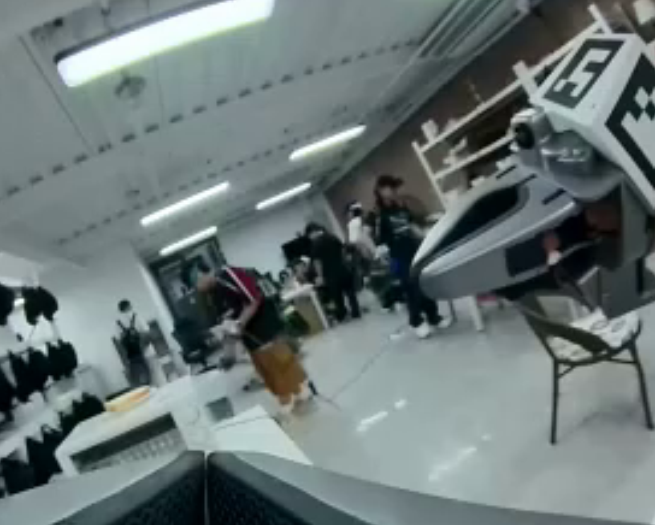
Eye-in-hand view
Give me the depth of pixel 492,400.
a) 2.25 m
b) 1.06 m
a
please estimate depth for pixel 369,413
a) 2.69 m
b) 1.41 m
a
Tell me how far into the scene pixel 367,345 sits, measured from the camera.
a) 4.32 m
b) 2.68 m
a
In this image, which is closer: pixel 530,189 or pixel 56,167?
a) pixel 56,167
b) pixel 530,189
b
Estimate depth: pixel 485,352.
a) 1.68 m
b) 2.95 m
b
